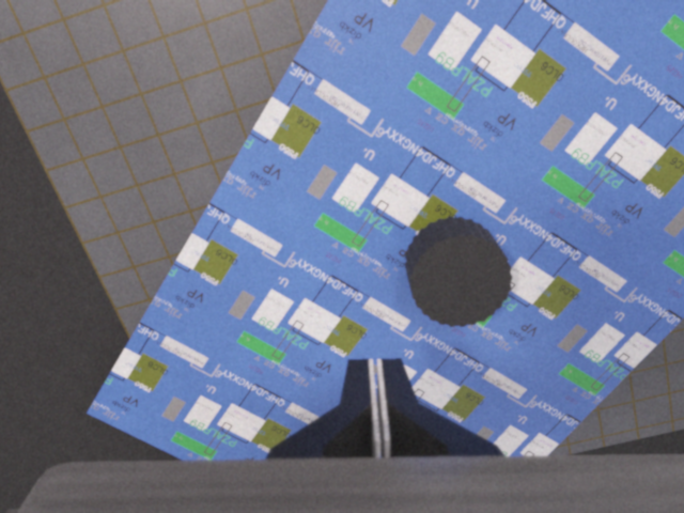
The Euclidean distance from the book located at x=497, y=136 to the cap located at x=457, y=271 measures 1.8 inches.
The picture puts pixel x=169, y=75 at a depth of 7.9 inches.
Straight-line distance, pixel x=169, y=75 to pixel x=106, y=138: 1.3 inches.
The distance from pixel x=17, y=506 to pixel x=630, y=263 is 11.2 inches.
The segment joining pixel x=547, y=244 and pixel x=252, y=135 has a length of 4.3 inches.
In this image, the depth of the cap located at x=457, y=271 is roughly 7.7 inches.
